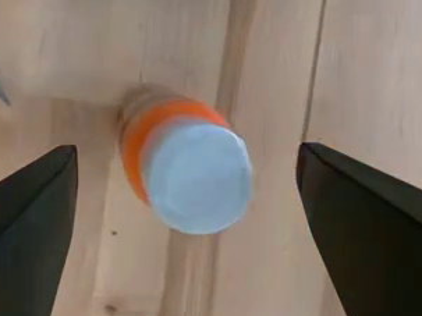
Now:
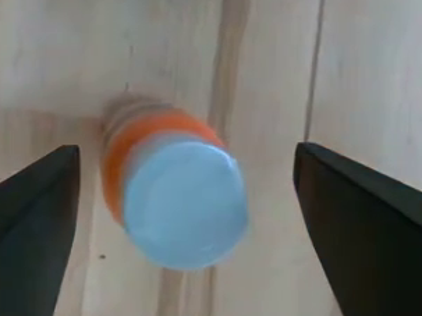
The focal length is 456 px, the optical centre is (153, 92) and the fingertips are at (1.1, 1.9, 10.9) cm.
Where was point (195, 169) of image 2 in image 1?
[206, 149]
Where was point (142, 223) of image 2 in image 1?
[162, 192]
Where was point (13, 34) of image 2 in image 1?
[37, 26]
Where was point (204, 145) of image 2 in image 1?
[214, 127]
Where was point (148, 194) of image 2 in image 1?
[166, 170]
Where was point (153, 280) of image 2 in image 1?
[161, 255]
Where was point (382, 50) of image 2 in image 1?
[378, 48]
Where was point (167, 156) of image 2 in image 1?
[182, 138]
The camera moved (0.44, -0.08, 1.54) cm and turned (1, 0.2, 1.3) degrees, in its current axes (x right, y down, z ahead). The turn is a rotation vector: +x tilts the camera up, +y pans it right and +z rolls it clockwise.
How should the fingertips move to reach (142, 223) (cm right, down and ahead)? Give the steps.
Match in image 1: (162, 192)
Lens distortion: small
Without the rotation = (162, 192) rotated by (-1, -0.2, -1.3) degrees = (163, 200)
Shift in y = 200 - 223 = -23 px
Pixels from centre = 200 - 92 = 108 px
Depth = (focal length × move down - pixels from centre × move ahead) / shift = (456 × (-0.08) - 108 × 1.54) / (-23) = (-36.48 - 166.32) / (-23) = -202.8 / (-23) = 8.8 cm
Right of the camera = (x - centre x) × depth / focal length = (142 - 153) × 8.8 / 456 = -0.2 cm
Down from the camera = (y - centre y) × depth / focal length = (223 - 92) × 8.8 / 456 = 2.5 cm
From the fingertips = (right, down, depth) - fingertips = (-0.2, 2.5, 8.8) - (1.1, 1.9, 10.9) = (-1.3, 0.6, -2.1) cm
Between the fingers? yes
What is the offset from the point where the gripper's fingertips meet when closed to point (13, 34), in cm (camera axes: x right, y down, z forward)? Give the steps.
Match in image 1: (37, 26)
Lens distortion: small
Without the rotation = (37, 26) rotated by (-1, -0.2, -1.3) degrees = (34, 37)
Shift in x = 34 - 13 = 21 px
Pixels from centre = 34 - 153 = -119 px
Depth = (focal length × move right - pixels from centre × move ahead) / shift = (456 × 0.44 - (-119) × 1.54) / 21 = (200.64 - (-183.26)) / 21 = 383.9 / 21 = 18.3 cm
Right of the camera = (x - centre x) × depth / focal length = (13 - 153) × 18.3 / 456 = -5.6 cm
Down from the camera = (y - centre y) × depth / focal length = (34 - 92) × 18.3 / 456 = -2.3 cm
From the fingertips = (right, down, depth) - fingertips = (-5.6, -2.3, 18.3) - (1.1, 1.9, 10.9) = (-6.7, -4.2, 7.4) cm
Between the fingers? no
